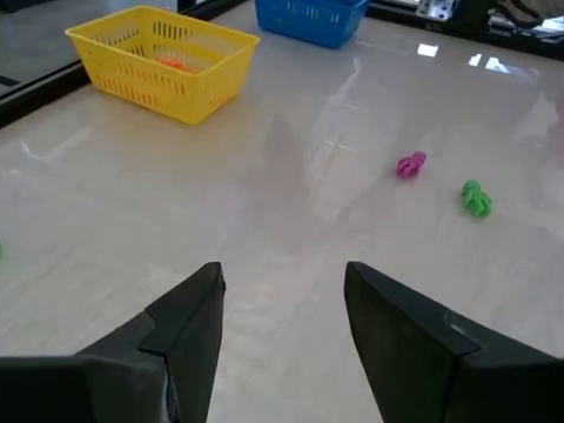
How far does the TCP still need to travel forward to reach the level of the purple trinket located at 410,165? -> Around 0.240 m.
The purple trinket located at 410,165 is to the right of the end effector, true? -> Yes.
